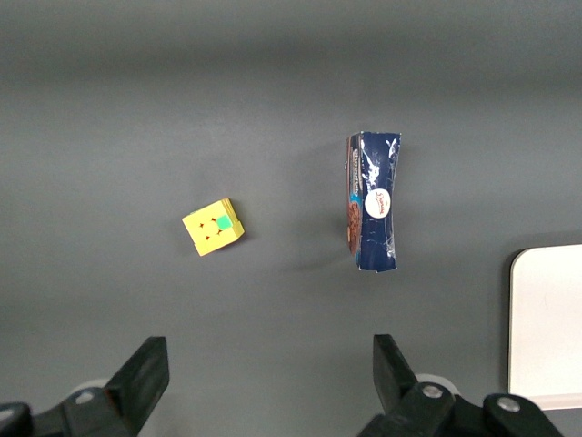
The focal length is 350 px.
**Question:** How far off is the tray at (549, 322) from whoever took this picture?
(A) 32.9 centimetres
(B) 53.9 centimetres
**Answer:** (B) 53.9 centimetres

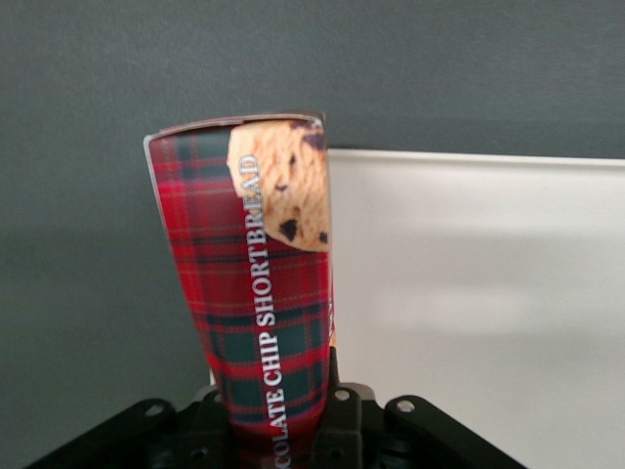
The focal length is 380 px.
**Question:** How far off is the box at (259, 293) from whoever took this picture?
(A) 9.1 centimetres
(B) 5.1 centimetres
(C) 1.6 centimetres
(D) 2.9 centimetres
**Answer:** (A) 9.1 centimetres

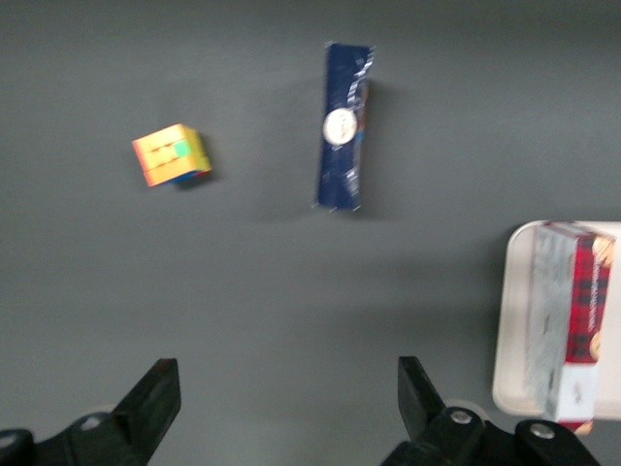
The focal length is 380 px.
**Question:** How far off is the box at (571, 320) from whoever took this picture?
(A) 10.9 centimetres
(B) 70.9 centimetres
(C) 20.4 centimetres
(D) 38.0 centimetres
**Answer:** (D) 38.0 centimetres

